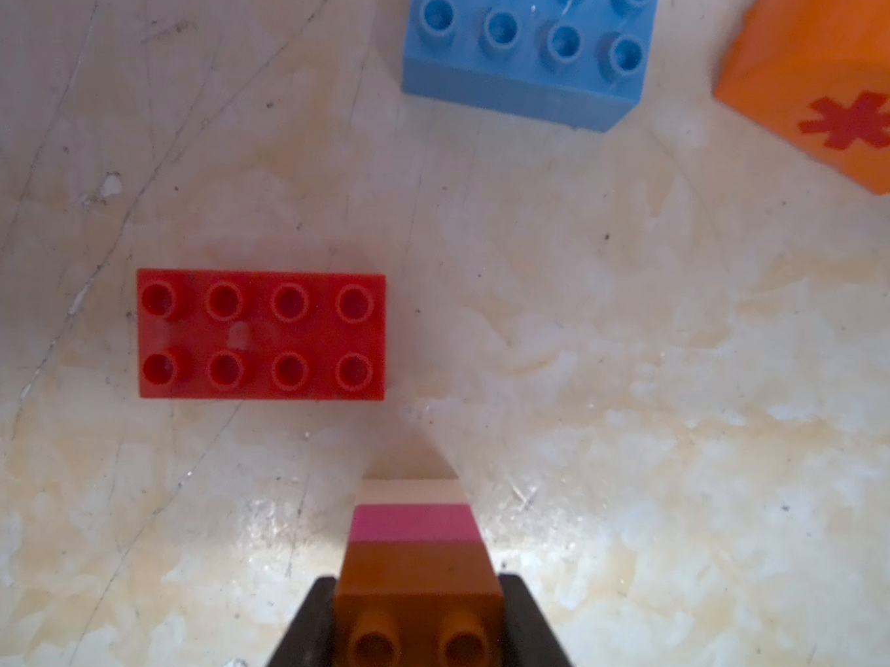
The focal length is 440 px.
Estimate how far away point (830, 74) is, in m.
0.111
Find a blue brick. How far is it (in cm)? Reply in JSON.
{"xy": [576, 13], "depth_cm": 11.5}
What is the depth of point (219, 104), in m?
0.128
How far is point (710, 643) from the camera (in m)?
0.147
